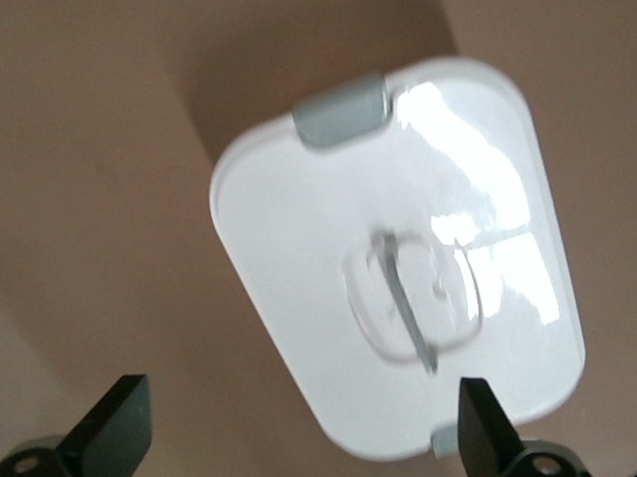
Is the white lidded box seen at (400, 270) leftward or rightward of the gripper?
right

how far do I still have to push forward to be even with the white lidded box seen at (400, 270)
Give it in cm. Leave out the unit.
24

